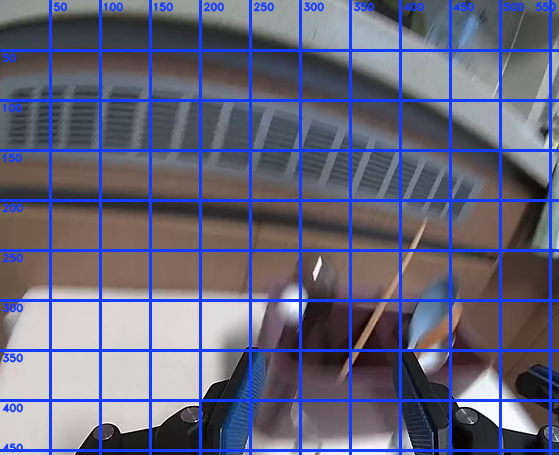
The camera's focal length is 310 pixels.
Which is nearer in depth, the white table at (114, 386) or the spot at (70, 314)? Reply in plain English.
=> The white table at (114, 386), it seems.
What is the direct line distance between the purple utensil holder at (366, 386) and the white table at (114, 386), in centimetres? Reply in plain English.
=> Roughly 20.8 centimeters in a straight line.
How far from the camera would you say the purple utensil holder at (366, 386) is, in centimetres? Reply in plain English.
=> 16.7 centimeters or so.
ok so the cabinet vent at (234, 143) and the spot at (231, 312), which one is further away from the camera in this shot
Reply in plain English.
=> Probably the spot at (231, 312).
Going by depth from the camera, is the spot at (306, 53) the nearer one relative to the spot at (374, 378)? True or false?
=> False
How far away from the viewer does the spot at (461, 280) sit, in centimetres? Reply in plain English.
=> It's 45.8 centimeters away.
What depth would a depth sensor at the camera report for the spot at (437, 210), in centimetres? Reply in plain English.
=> That's 37.1 centimeters.
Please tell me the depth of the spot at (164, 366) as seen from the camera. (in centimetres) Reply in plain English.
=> I'd estimate 25.2 centimeters.
